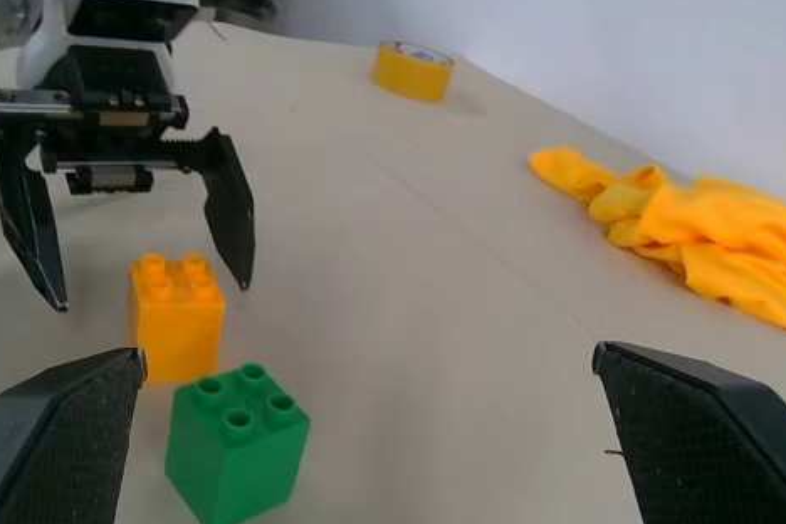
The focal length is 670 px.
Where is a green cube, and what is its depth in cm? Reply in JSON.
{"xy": [239, 432], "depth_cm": 19.5}
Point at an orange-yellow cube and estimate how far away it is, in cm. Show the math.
Location: (175, 296)
Endpoints: (131, 319), (222, 319)
Size in the image = 222 − 131 = 91 px
Actual size ≈ 3.3 cm
Depth = focal length × actual size / size in the image = 670 × 3.3 / 91 = 24.3 cm
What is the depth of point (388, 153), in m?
0.55
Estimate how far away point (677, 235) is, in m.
0.47
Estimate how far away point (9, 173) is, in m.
0.24
